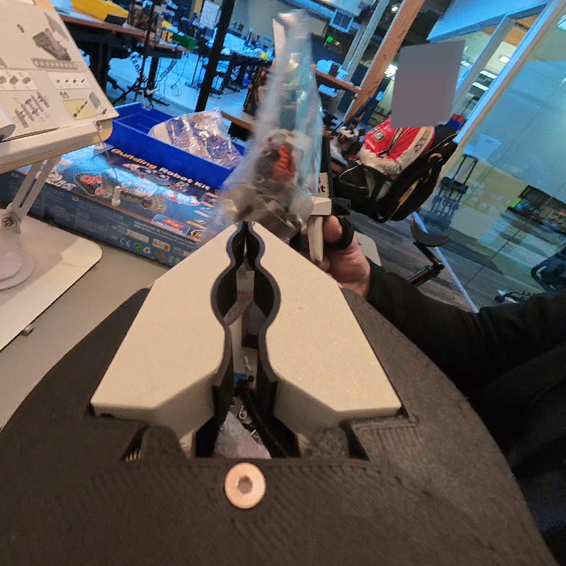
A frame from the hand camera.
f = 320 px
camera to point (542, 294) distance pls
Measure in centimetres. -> 48.0 cm.
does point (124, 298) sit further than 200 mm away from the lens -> Yes.
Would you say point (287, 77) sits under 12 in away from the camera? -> Yes.
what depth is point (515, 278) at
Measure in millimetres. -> 3835 mm.
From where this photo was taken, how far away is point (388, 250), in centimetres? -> 305.1 cm.
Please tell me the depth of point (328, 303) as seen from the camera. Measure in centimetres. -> 9.2 cm.
